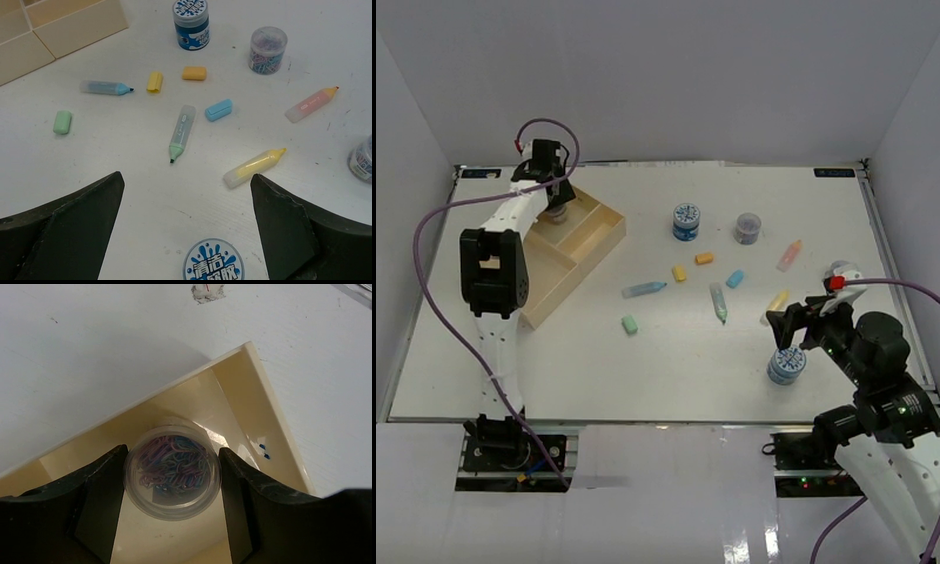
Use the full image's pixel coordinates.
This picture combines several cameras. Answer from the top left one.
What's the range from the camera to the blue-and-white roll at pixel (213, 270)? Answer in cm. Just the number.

24.6

